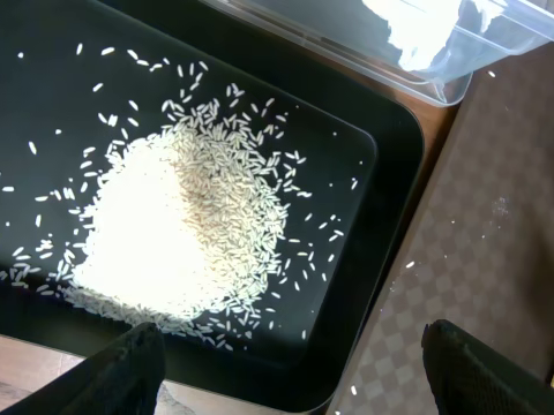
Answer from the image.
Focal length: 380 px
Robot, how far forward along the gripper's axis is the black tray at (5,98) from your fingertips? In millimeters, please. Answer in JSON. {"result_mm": 136}
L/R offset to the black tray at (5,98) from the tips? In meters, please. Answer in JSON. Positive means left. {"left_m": 0.155}
